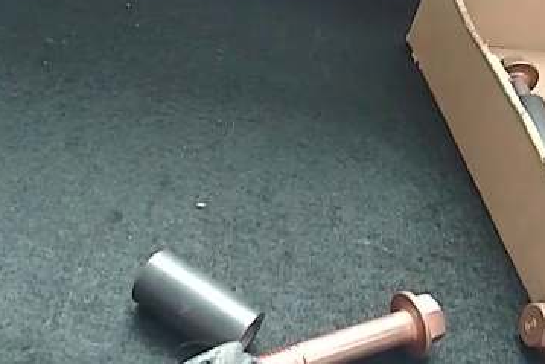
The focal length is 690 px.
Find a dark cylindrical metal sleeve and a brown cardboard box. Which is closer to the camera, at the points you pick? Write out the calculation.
Dark cylindrical metal sleeve: pixel (195, 299), depth ≈ 17.9 cm
Brown cardboard box: pixel (490, 133), depth ≈ 24.7 cm
Compare the depths: 17.9 < 24.7
Answer: dark cylindrical metal sleeve
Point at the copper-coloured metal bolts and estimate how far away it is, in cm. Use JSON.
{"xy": [350, 341], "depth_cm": 18.8}
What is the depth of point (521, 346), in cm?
21.6
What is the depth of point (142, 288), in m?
0.18
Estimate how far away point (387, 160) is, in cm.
24.8
